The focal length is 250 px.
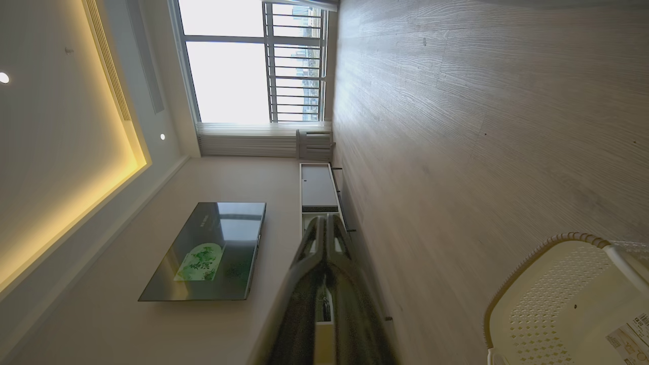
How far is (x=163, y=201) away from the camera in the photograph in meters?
2.933

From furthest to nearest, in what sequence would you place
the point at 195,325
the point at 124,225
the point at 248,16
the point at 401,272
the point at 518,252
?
the point at 248,16
the point at 124,225
the point at 195,325
the point at 401,272
the point at 518,252

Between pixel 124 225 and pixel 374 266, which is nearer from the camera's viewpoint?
pixel 374 266

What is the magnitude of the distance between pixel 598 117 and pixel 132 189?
364.3 cm

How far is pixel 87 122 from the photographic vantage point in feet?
7.878

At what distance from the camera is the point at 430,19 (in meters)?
0.915

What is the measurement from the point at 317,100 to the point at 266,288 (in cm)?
285.9

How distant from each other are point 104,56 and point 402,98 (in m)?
3.084

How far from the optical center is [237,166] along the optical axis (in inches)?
144.81

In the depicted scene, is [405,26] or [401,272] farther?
[401,272]

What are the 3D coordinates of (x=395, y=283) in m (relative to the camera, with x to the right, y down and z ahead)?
(0.396, 0.563, 1.390)

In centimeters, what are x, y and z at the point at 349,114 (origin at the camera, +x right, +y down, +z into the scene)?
(25.3, -66.5, 246.8)

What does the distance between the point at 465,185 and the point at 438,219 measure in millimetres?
208

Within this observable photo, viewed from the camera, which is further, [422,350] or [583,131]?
[422,350]

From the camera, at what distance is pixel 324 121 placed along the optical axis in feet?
12.666

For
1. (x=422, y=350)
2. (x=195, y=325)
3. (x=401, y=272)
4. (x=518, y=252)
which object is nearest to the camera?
(x=518, y=252)

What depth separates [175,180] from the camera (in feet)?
11.024

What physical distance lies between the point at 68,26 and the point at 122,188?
1.587 meters

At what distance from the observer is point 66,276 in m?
2.001

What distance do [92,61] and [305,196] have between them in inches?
101.74

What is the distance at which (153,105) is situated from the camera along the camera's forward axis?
10.777ft

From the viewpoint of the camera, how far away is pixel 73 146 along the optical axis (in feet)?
7.312

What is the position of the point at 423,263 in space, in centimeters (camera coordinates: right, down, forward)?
(41.6, 34.3, 104.5)
